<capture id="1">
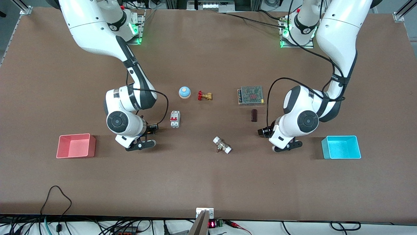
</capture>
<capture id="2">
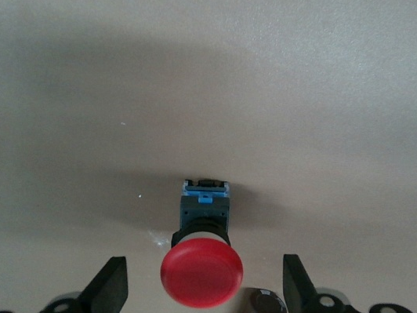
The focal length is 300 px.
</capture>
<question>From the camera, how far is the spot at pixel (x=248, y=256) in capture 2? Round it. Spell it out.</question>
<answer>nine inches</answer>
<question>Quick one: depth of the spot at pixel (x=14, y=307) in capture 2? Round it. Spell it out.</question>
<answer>nine inches</answer>
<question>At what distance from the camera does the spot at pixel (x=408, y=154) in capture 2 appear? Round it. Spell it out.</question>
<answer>eight inches</answer>
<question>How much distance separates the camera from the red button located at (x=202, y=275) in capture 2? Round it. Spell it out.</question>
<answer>six inches</answer>
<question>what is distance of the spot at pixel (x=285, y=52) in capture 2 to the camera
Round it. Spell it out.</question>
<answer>seven inches</answer>
